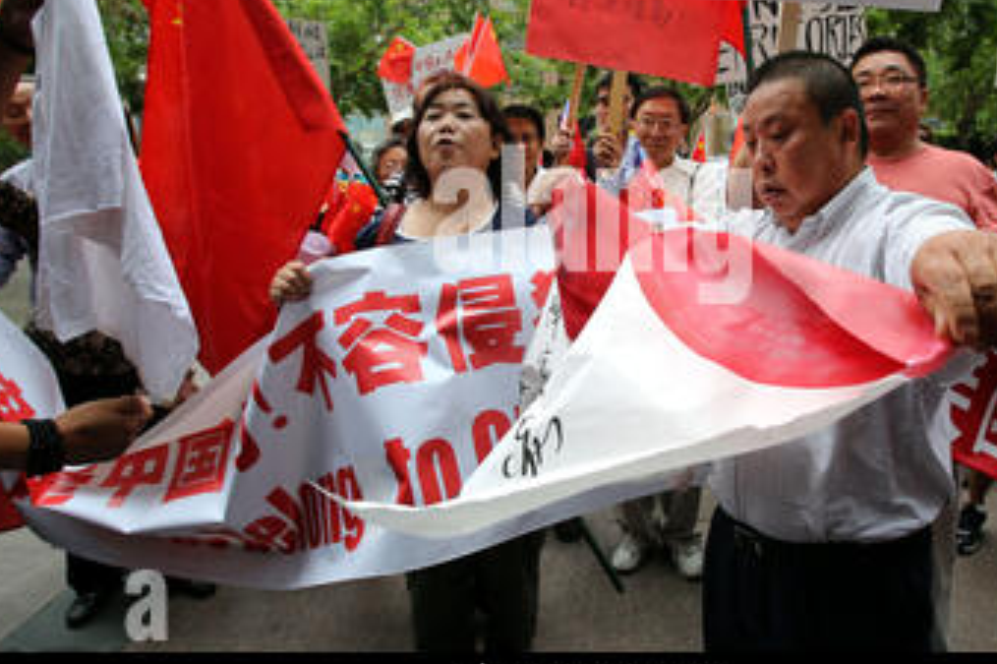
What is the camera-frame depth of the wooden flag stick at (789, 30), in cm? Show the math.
Edge pixels: (791, 1), (786, 52)
Real span across the line of sight ≈ 15.2 cm
Span in pixels = √((791 − 786)² + (52 − 1)²) = 51 px
Focal length ≈ 690 px
Distance from the camera = focal length × real span / span in pixels = 690 × 15.2 / 51 = 205.6 cm
